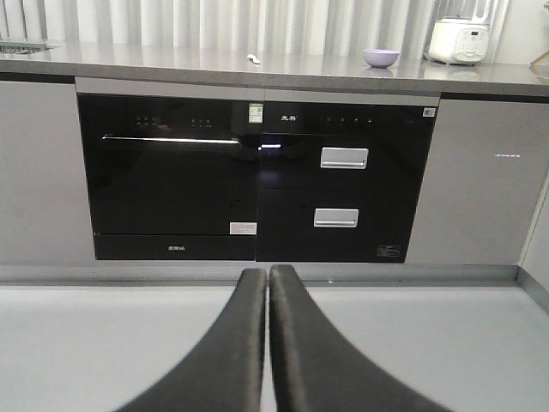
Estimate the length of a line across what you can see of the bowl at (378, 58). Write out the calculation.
Actual span ≈ 11.0 cm
Edges: (364, 58), (396, 58)
Span in pixels = 396 - 364 = 32 px
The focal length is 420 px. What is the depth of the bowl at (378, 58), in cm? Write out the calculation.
Depth = focal length × actual span / span in pixels = 420 × 11.0 / 32 = 144.4 cm
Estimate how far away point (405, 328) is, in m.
1.471
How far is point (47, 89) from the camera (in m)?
1.289
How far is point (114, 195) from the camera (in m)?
1.449
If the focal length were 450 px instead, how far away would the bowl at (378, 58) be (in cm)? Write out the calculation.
Depth = focal length × actual span / span in pixels = 450 × 11.0 / 32 = 154.7 cm
